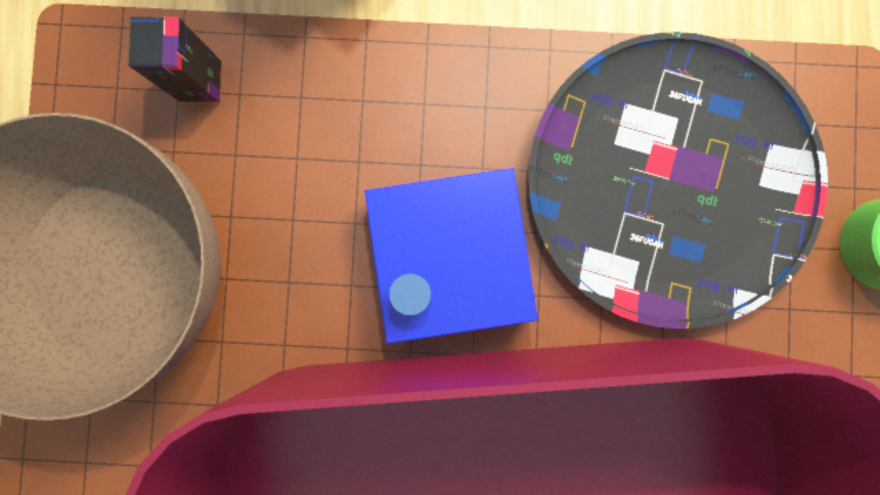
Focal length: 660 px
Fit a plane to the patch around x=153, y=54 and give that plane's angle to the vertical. 90 deg
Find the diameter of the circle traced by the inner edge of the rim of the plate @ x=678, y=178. 13.8cm
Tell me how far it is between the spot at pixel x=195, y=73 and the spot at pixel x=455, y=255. 14.4cm
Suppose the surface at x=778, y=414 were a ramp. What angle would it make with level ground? 90 deg
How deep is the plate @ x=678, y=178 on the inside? 1.0cm
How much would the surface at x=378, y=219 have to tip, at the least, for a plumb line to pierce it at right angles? 0 deg
